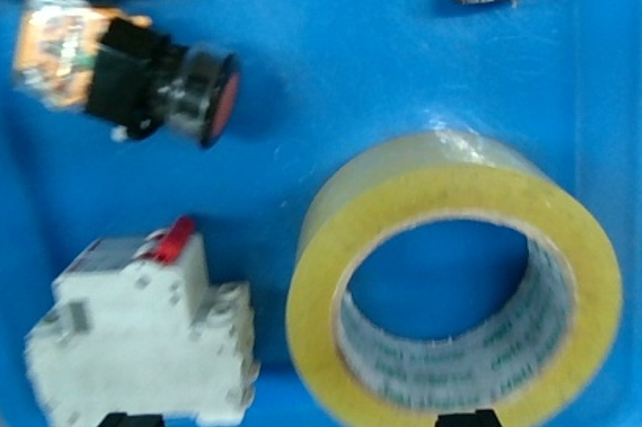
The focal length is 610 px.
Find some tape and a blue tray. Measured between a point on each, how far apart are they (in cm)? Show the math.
Tape: pixel (520, 364), depth ~ 22.4 cm
Blue tray: pixel (346, 29), depth ~ 21.6 cm
Offset across the image ~ 13.8 cm
Depth offset = 22.4 - 21.6 = 0.8 cm
Distance = sqrt(offset across the image**2 + depth offset**2) = sqrt(13.8**2 + 0.8**2) = 13.8 cm
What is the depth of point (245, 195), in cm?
23.8
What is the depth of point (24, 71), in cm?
19.1
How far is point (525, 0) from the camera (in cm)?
21.3
